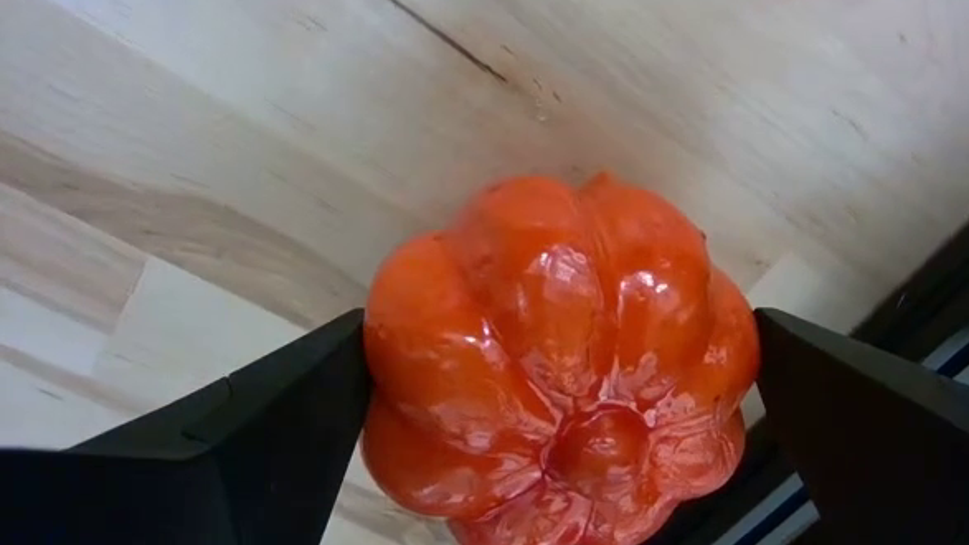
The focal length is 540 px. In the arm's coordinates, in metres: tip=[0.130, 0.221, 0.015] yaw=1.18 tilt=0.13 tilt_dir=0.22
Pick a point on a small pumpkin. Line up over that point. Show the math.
Small pumpkin: pixel (558, 331)
Going straight down, the gripper lands at: (578, 338)
Gap right in the picture ≈ -0.008 m
Gap up in the picture ≈ 0.018 m
Picture right, in the arm's axes = (cos(yaw), sin(yaw)) = (cos(1.18), sin(1.18)) = (0.381, 0.925)
Picture up, in the arm's axes = (-sin(yaw), cos(yaw)) = (-0.925, 0.381)
Move = gap right · picture right + gap up · picture up = -0.008 · (0.381, 0.925) + 0.018 · (-0.925, 0.381) = (-0.020, -0.001) m
New position = tip + move = (0.130, 0.221) + (-0.020, -0.001) = (0.110, 0.220) m
Distance to move = √((-0.020)² + (-0.001)²) = 0.02002 m
Lined up before moving (within 0.02 m)? 0.02002 ≥ 0.02, so no
